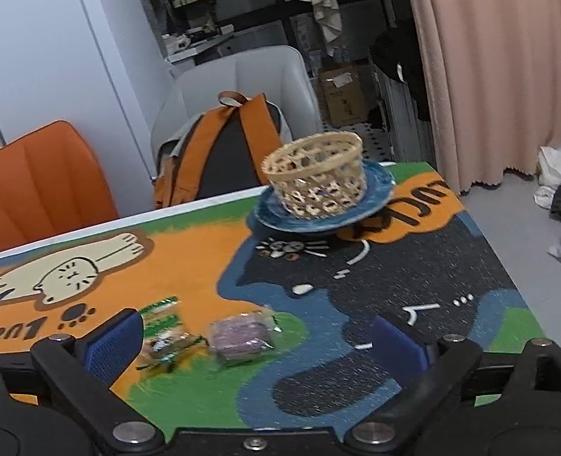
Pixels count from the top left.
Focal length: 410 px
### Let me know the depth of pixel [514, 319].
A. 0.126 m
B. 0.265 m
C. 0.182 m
B.

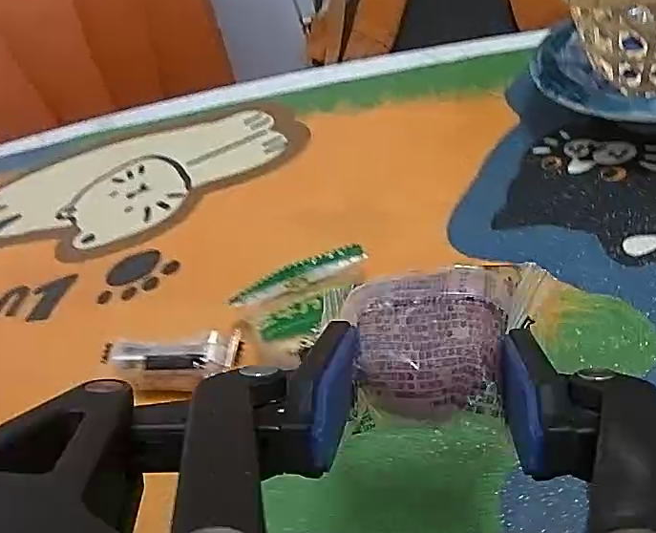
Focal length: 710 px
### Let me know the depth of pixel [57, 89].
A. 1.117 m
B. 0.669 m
A.

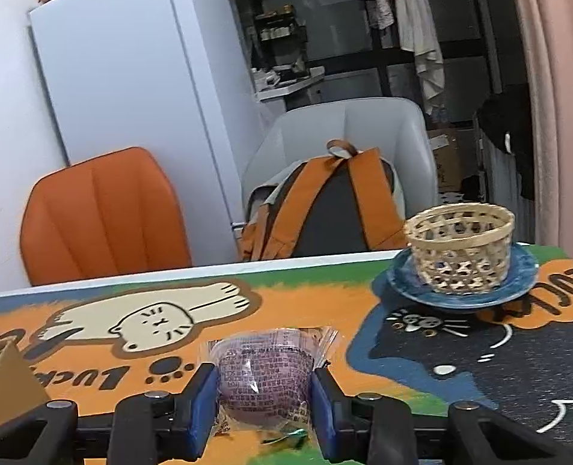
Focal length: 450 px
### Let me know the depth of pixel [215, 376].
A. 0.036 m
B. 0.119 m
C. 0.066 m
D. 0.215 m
B.

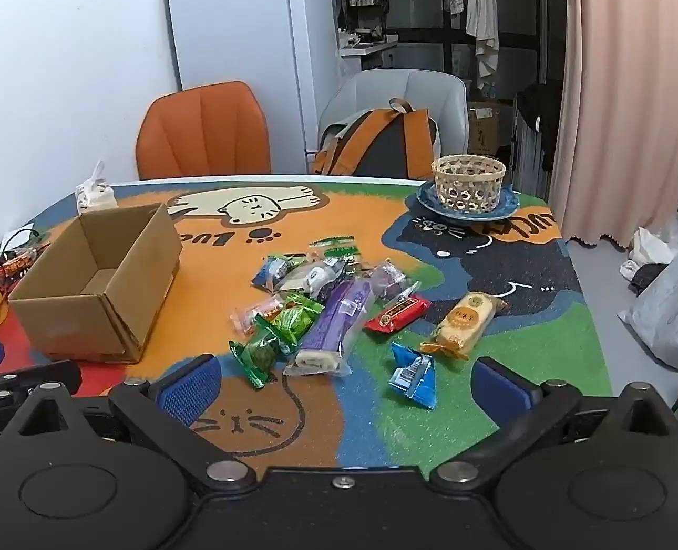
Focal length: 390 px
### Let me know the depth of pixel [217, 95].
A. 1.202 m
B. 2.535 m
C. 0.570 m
A.

